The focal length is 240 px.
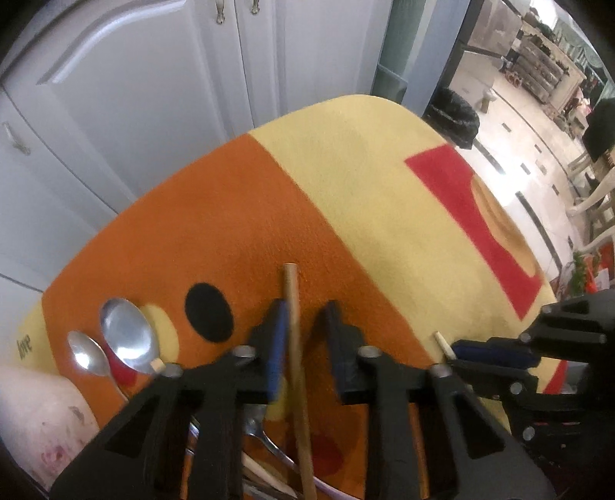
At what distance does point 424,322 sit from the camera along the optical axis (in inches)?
4.94

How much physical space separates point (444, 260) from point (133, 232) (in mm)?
220

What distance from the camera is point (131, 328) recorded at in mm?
106

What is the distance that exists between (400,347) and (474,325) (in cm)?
6.0

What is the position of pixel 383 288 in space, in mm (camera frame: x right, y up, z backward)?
(46, -21, -132)

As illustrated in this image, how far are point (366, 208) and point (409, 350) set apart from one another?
3.65 inches

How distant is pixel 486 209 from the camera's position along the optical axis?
155 millimetres

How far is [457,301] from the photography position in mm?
130

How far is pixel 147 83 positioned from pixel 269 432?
53.3 centimetres

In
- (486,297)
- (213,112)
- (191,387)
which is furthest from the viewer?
(213,112)

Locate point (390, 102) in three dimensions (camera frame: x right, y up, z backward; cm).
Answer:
(8.7, 15.0, -19.3)

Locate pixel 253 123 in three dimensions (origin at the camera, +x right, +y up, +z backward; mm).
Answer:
(-137, 342, -558)

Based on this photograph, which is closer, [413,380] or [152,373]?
[413,380]

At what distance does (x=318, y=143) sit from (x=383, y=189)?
0.060 m

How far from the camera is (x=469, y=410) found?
0.157 feet

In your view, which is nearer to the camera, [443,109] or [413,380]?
[413,380]

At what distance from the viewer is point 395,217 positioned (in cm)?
14.8

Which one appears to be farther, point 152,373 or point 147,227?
point 147,227

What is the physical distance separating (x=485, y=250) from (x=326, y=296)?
129 millimetres

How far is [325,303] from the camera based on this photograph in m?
0.128

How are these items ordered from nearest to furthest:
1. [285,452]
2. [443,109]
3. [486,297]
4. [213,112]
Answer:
[285,452] < [486,297] < [213,112] < [443,109]

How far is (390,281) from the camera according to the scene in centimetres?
13.4

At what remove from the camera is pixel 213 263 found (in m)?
0.135
